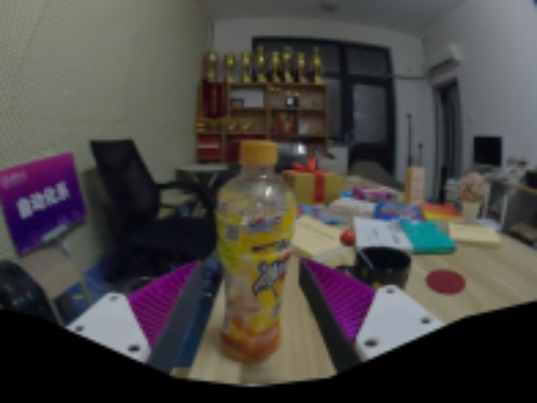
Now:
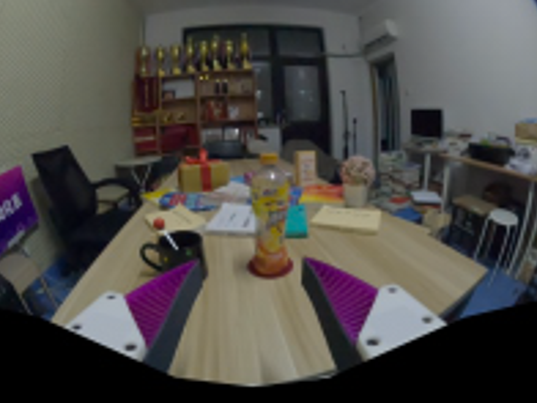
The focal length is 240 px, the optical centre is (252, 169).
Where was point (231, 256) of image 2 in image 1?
hidden
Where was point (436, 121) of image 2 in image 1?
[497, 149]
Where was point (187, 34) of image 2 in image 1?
[256, 43]
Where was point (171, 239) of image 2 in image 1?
[365, 257]
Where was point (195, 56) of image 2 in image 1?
[267, 66]
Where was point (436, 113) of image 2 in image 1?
[497, 141]
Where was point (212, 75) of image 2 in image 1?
[283, 87]
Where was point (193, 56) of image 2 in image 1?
[264, 65]
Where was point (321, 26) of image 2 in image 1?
[389, 46]
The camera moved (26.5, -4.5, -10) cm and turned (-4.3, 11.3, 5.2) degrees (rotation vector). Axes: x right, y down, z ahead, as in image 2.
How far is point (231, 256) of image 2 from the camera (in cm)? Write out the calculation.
Match in image 1: hidden, so can't triangulate
Depth by eye ~ 49.6 cm
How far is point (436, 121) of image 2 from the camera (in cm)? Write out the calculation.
Match in image 1: (497, 149)
Lens distortion: too large to triangulate
Depth by eye ~ 208.0 cm
